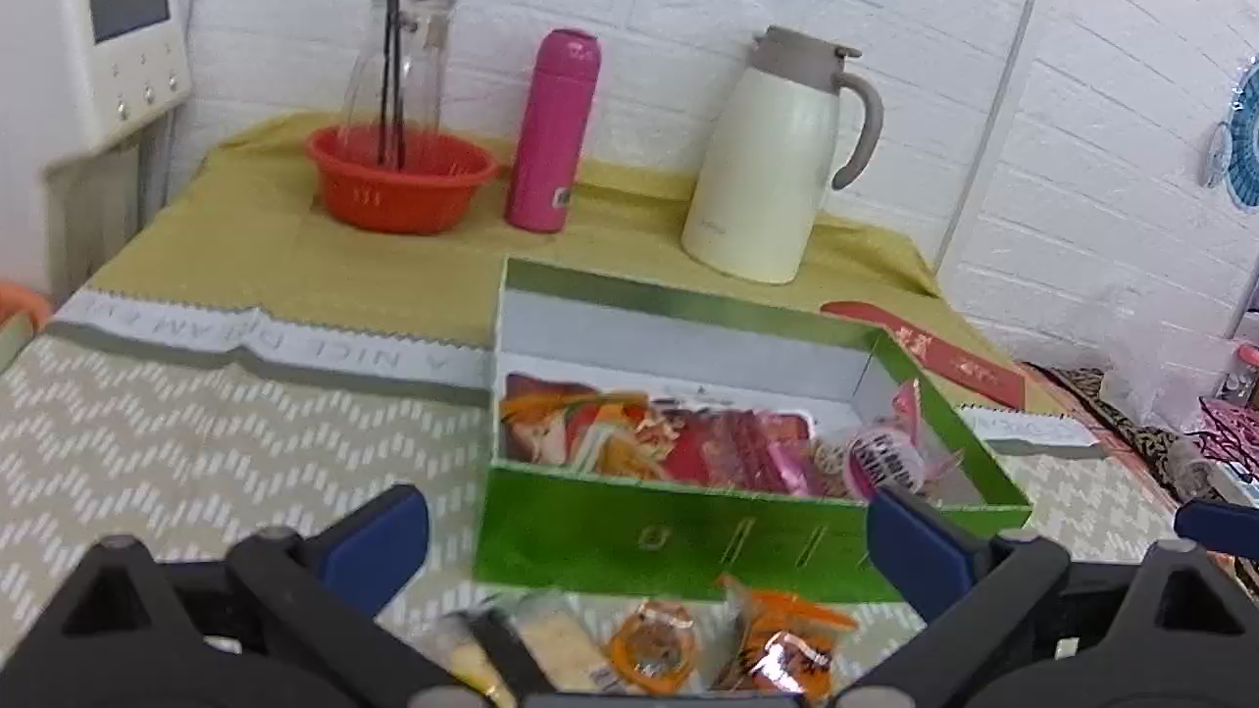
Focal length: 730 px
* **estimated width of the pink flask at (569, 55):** 6.0 cm
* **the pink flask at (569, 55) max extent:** 20.3 cm
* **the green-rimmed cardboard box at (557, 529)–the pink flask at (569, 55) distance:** 49.5 cm
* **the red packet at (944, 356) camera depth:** 70.4 cm
